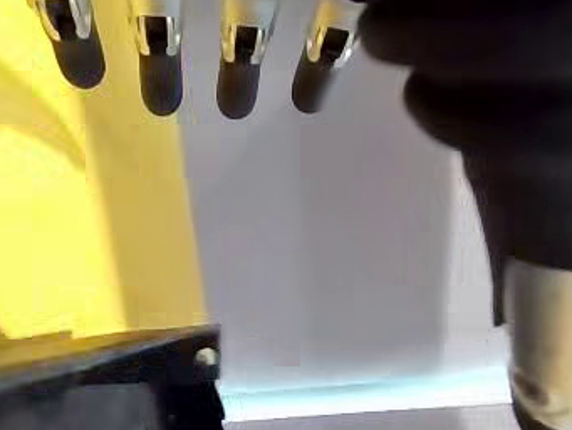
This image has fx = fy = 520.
Q1. The point at (24, 353) vs the point at (42, 361), which is nearer the lens?
A1. The point at (42, 361).

Q2. The point at (470, 350) vs the point at (10, 86), which is nearer the lens?
A2. The point at (10, 86).

Q3. The point at (440, 47) vs the point at (245, 89), which is nearer the lens?
A3. The point at (440, 47).

Q4. Find the depth of the point at (475, 309). No need to be exact.
A4. 70 centimetres.

